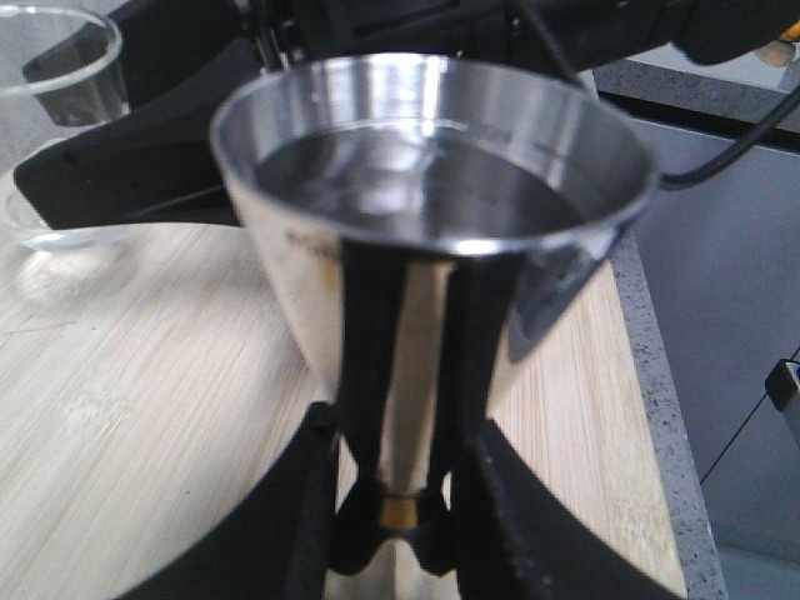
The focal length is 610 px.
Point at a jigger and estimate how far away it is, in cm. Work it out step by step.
Pixel: (429, 203)
Endpoints: (429, 56), (450, 572)
Apparent size = sqrt((450 - 429)^2 + (572 - 56)^2) = 516 px
Real size: about 9.6 cm
Distance from the camera = focal length * real size / apparent size = 610 * 9.6 / 516 = 11.3 cm
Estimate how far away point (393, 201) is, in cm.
11.1
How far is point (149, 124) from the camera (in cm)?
16.1
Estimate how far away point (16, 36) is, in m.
0.185
